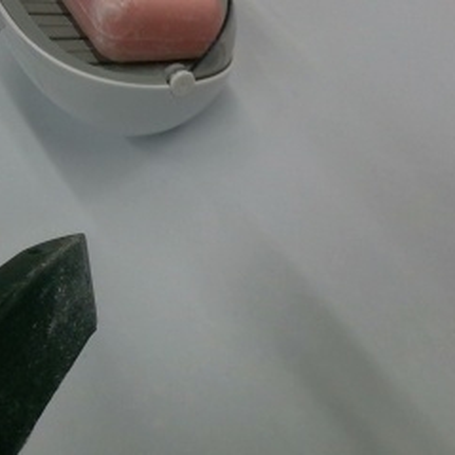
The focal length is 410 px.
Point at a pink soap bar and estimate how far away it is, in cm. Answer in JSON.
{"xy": [139, 31], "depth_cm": 14.7}
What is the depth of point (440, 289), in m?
0.17
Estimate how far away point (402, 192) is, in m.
0.18
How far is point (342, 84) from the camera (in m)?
0.21
